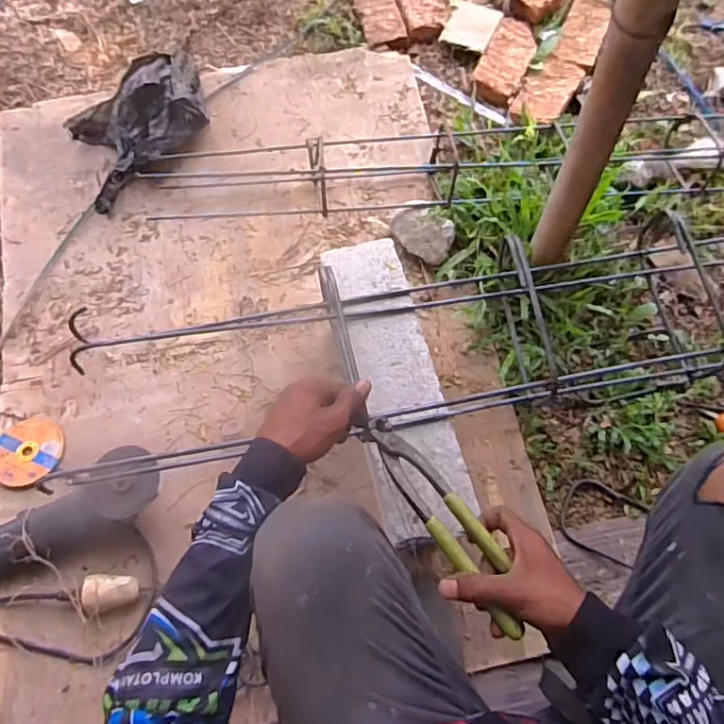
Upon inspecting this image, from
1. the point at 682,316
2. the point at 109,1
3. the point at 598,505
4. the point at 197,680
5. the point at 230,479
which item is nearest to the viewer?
the point at 197,680

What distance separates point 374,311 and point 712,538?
413 mm

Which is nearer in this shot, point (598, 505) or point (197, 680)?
point (197, 680)

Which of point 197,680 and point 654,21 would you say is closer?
point 197,680

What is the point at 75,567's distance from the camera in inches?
29.31

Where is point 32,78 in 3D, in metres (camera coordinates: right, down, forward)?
(-0.610, -0.524, 1.050)

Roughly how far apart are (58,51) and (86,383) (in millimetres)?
664

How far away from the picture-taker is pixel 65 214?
971mm

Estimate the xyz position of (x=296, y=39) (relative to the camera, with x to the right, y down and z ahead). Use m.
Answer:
(-0.122, -0.606, 1.057)

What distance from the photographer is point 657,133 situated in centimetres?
98.7

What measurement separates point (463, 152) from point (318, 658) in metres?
0.84

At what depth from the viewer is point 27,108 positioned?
103.8cm

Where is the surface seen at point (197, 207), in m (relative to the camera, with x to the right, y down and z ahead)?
(-0.283, -0.266, 0.968)

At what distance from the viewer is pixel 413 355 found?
655 mm

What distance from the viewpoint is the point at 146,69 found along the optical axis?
3.168 ft

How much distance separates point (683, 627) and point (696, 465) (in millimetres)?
145

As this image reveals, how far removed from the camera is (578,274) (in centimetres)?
85.2

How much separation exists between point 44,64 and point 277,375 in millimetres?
760

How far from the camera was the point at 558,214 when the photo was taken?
73.0cm

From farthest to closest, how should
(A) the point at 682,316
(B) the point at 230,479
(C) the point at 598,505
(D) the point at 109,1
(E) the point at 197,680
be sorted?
(D) the point at 109,1 → (A) the point at 682,316 → (C) the point at 598,505 → (B) the point at 230,479 → (E) the point at 197,680

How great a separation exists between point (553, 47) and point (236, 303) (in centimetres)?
75.0

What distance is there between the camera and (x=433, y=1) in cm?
106.4
